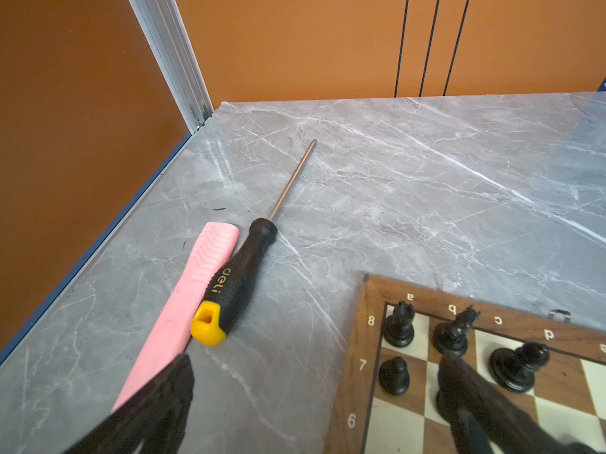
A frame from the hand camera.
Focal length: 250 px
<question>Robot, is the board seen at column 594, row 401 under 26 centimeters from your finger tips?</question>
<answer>Yes</answer>
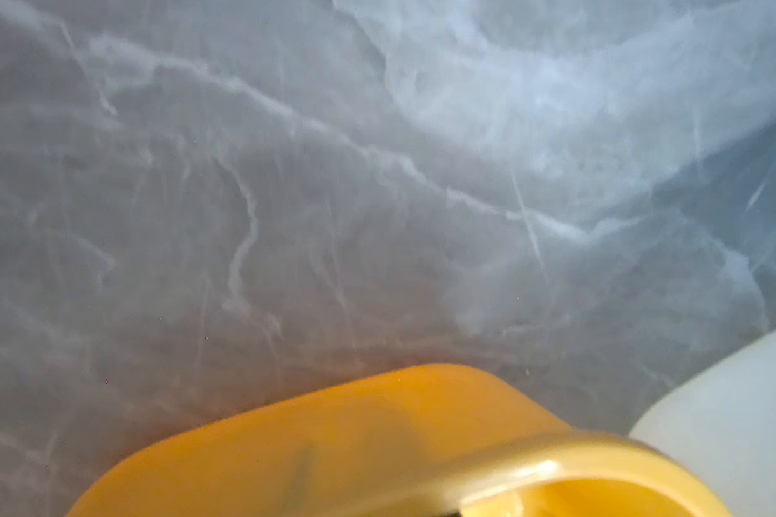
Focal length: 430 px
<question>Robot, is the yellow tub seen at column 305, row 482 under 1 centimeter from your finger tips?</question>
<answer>No</answer>
